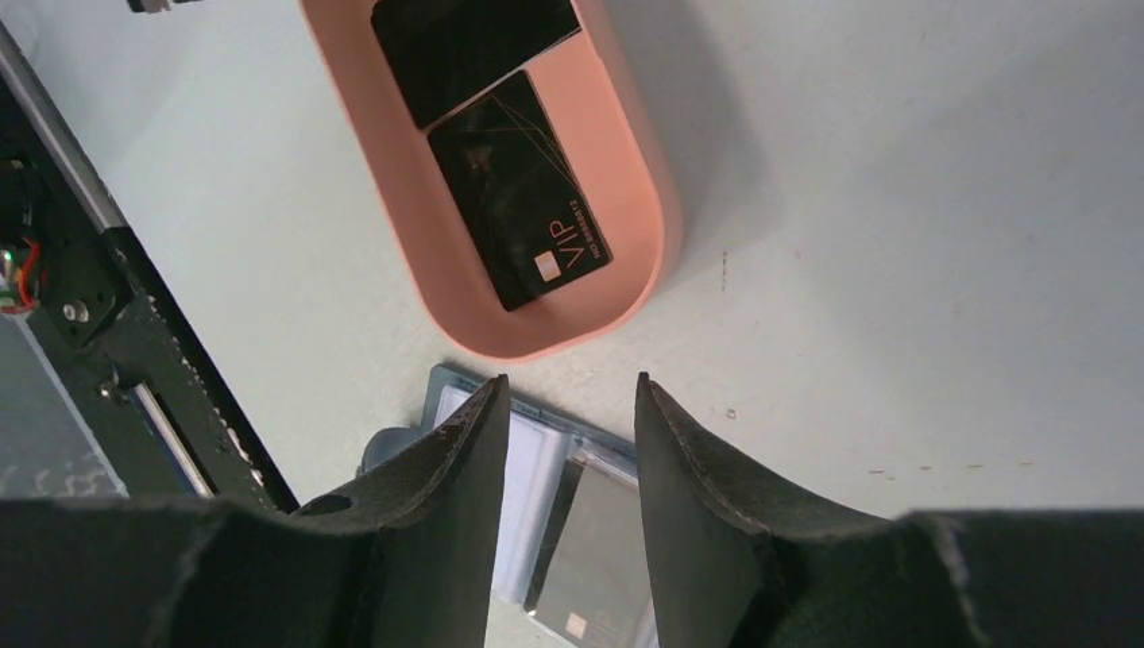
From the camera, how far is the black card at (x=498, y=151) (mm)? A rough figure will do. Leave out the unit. 243
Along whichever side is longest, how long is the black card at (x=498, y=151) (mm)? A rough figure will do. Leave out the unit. 84
